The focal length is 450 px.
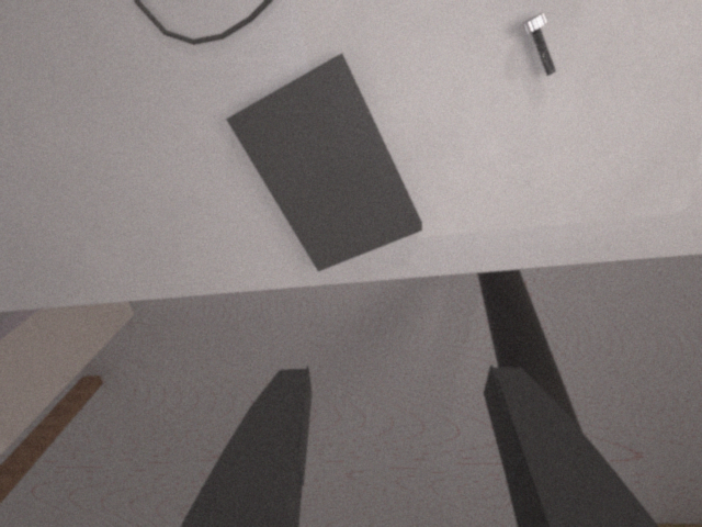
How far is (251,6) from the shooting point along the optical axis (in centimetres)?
37.0

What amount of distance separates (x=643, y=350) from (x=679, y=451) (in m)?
0.500

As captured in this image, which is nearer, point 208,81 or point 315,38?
point 315,38

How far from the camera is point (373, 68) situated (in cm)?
38.1

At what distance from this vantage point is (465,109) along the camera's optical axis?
38.6 centimetres

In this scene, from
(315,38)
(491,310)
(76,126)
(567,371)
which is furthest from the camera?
(567,371)

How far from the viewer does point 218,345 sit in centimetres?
165.6

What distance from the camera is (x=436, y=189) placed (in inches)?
16.69

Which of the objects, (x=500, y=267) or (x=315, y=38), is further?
(x=500, y=267)

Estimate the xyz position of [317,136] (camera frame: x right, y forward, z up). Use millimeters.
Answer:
(-29, 394, 111)

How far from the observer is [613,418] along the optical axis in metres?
1.576

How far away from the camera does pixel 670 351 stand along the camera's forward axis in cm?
141.6

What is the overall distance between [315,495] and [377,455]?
417 mm

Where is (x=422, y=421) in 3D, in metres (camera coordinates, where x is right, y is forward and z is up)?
(0.272, 1.704, -0.595)

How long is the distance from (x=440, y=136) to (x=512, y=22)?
0.101m

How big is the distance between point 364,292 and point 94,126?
42.79 inches

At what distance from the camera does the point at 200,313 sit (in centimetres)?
159.5

